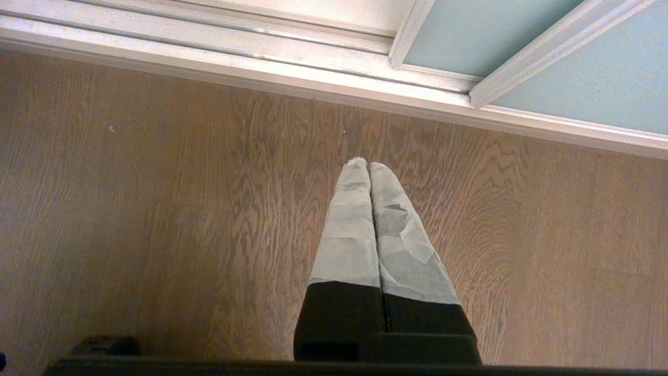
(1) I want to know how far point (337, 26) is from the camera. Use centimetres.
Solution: 54.8cm.
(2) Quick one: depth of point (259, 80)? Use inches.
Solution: 23.2in.
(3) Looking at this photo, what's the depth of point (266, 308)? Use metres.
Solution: 0.608m.
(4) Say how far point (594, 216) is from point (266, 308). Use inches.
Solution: 25.6in.
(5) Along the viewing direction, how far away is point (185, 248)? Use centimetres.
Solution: 60.3cm.
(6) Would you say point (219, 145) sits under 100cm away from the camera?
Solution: Yes.
